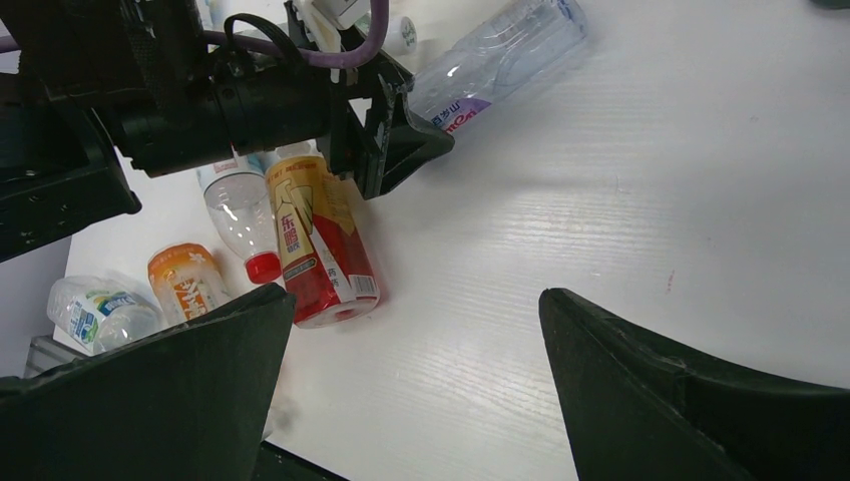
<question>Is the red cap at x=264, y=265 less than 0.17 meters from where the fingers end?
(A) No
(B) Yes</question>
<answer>(A) No</answer>
